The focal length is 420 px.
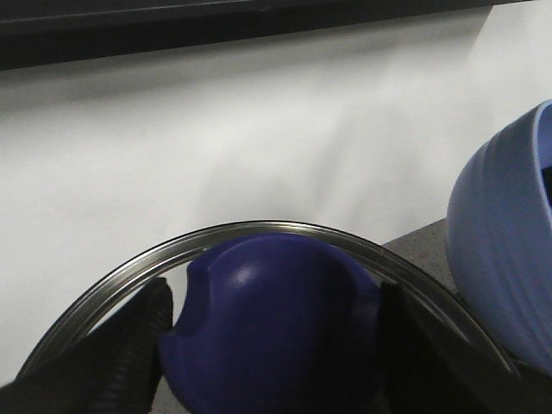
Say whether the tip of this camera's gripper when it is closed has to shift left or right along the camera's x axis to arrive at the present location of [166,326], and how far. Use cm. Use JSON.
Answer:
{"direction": "left", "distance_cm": 2.7}

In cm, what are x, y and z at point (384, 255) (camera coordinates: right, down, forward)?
(5.3, 3.2, 20.8)

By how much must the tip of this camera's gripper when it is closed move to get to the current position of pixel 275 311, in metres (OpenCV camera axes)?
(0.000, 0.003, 0.009)

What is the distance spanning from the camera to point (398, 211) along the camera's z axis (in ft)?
1.752

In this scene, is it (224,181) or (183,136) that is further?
(224,181)

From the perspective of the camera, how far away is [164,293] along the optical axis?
0.343 feet

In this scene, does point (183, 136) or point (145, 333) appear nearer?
point (145, 333)

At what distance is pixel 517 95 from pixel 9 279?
0.572 m

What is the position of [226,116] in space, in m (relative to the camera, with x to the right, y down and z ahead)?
(-0.039, -0.057, 0.330)

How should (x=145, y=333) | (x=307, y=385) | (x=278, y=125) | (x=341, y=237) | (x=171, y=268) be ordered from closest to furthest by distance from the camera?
(x=145, y=333) → (x=307, y=385) → (x=171, y=268) → (x=341, y=237) → (x=278, y=125)

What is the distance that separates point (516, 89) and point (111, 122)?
0.477m

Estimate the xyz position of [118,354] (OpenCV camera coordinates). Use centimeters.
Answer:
(-2.9, 3.0, 7.8)

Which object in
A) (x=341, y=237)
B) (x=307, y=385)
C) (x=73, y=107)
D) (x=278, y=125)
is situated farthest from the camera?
(x=278, y=125)

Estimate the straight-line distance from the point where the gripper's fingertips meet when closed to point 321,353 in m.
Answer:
0.017

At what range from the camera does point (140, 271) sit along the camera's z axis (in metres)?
0.187

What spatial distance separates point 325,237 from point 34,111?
0.620 ft

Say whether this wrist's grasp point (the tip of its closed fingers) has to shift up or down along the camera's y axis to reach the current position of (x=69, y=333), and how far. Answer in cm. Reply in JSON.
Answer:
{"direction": "down", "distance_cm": 2.1}

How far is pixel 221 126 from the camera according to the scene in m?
0.332

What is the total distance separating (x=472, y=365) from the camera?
74 mm

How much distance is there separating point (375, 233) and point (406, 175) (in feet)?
0.272

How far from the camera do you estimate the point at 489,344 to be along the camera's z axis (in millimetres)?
169

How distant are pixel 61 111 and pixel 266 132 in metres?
0.155

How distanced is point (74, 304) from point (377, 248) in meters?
0.139

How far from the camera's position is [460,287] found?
221 millimetres

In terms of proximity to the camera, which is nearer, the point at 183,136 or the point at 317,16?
the point at 317,16

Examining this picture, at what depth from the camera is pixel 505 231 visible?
7.41 inches

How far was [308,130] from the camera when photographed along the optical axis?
384mm
